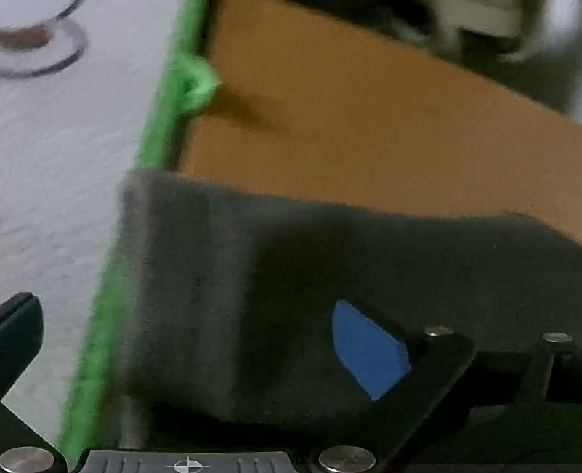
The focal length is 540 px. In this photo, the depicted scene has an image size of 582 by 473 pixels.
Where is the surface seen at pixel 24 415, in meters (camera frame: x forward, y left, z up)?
(0.145, 0.078, -0.057)

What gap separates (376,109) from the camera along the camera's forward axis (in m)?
0.335

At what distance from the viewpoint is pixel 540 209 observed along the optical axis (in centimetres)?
34.0

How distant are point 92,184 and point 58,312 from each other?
0.061 meters

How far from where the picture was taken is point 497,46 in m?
0.995

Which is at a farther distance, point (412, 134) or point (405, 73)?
point (405, 73)

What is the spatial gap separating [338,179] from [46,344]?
16.8cm

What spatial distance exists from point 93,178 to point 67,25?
0.116m

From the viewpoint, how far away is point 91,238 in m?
0.193

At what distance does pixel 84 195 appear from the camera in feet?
0.667

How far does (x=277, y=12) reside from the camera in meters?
0.373

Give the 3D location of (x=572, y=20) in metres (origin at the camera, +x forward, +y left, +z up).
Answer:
(1.164, -0.736, 0.504)

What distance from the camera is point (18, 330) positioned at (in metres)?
0.109

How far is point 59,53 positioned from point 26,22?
0.034 metres

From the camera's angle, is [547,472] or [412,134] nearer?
[547,472]

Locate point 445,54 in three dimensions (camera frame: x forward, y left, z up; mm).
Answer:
(830, -262, 286)

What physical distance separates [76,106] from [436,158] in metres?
0.212

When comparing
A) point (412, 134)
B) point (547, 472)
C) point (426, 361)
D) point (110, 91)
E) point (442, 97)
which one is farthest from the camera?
point (442, 97)

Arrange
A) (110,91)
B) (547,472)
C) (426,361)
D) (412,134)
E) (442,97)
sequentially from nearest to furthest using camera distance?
(547,472) < (426,361) < (110,91) < (412,134) < (442,97)

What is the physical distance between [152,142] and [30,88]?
6.4 centimetres

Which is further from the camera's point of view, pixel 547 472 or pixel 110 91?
pixel 110 91

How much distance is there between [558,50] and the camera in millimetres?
1216

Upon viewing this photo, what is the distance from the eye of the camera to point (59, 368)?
159 millimetres
